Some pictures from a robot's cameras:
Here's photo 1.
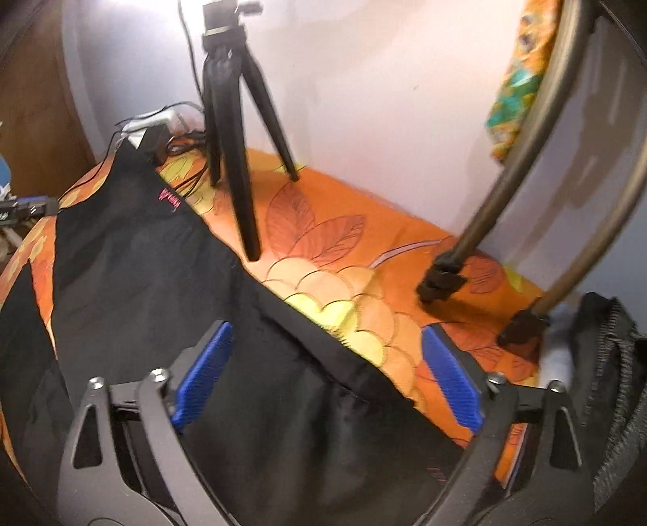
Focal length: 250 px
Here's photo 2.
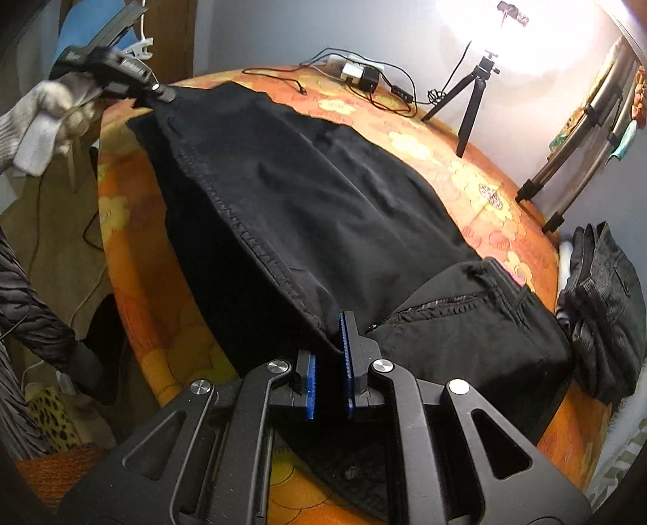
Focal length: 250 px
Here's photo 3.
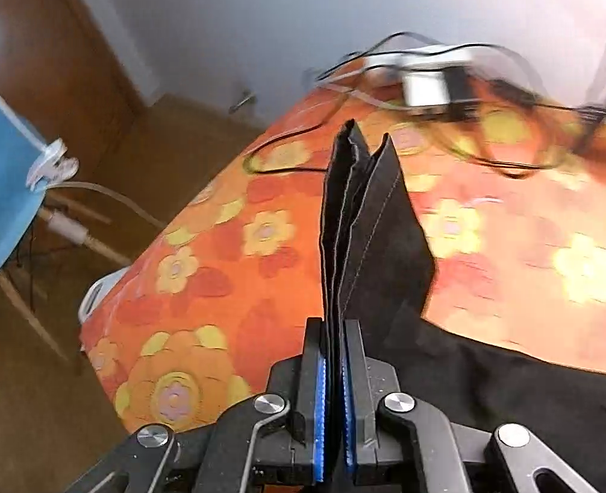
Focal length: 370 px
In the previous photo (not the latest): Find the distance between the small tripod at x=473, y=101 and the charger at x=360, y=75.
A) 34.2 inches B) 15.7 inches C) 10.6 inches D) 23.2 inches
C
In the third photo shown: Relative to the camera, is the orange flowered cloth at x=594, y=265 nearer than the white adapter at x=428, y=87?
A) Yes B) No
A
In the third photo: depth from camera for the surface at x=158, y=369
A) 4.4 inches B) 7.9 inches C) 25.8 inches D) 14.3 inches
D
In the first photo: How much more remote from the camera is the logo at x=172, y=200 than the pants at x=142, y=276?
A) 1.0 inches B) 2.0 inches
B
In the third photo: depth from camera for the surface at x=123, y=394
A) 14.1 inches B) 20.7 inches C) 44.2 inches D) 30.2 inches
A
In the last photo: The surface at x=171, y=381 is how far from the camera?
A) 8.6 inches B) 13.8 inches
B
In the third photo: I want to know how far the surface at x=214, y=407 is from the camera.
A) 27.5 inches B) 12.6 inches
B
